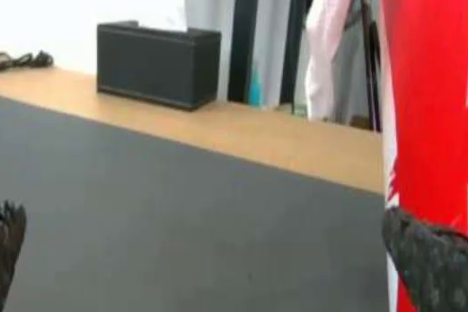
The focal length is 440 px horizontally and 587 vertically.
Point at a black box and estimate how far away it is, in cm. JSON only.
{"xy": [147, 64], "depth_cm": 76.7}
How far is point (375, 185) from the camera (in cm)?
53.3
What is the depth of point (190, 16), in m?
0.92
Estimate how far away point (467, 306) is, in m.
0.10
